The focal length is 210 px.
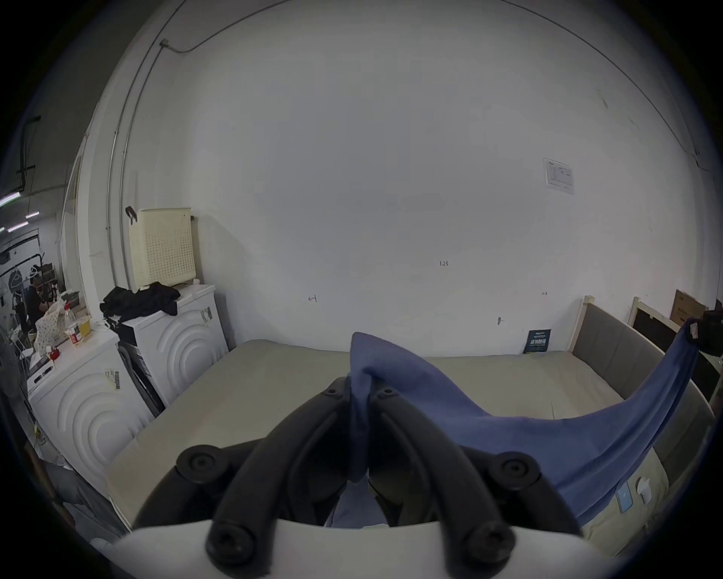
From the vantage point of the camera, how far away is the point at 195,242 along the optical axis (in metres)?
1.114

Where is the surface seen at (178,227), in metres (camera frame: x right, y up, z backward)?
(-1.051, 0.363, -0.891)

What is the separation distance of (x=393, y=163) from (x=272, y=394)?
1090mm

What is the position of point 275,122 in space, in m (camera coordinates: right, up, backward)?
(-0.454, 0.876, -0.828)

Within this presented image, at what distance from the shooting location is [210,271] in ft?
3.775

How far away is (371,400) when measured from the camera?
0.089 meters

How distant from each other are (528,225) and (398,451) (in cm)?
112.9

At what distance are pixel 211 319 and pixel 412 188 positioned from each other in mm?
1242

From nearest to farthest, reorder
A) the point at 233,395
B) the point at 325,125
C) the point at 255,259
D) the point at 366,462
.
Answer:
the point at 366,462
the point at 233,395
the point at 325,125
the point at 255,259

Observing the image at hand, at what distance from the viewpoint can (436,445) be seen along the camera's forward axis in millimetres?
55

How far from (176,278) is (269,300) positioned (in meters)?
0.597

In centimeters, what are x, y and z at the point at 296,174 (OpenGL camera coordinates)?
(-31.6, 56.0, -90.3)

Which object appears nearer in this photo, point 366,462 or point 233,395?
point 366,462

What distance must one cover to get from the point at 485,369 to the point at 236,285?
1.415m

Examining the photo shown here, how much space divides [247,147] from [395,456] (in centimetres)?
133.8

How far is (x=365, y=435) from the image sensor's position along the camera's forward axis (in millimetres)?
90

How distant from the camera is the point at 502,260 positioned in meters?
0.863

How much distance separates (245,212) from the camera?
100.1 centimetres

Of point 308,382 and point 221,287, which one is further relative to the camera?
point 221,287

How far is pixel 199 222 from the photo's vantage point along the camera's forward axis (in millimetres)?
1068

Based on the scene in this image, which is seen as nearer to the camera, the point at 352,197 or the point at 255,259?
the point at 352,197

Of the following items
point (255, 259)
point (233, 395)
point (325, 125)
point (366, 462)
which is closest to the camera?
point (366, 462)

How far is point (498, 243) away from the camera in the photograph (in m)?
0.845
